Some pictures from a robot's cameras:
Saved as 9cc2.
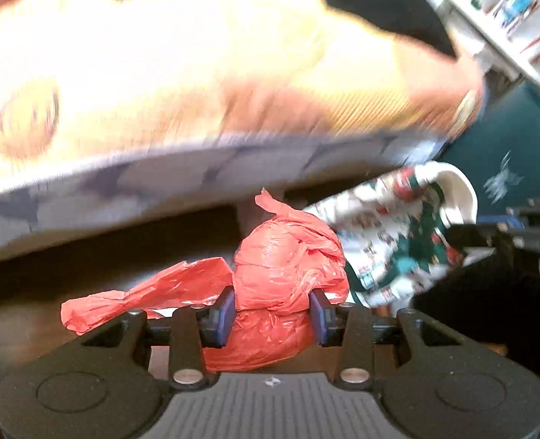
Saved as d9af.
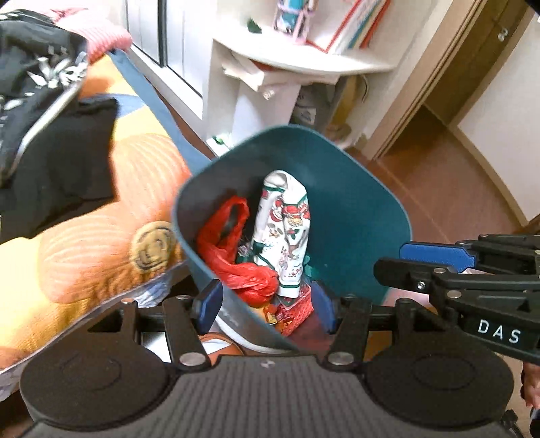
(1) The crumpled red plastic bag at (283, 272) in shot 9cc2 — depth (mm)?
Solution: 139 mm
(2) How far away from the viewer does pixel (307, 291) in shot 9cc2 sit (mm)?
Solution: 134 mm
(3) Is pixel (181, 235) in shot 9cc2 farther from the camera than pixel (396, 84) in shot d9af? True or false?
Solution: false
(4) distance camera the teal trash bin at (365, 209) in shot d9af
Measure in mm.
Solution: 321 mm
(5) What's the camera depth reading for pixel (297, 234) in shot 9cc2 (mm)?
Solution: 153 mm
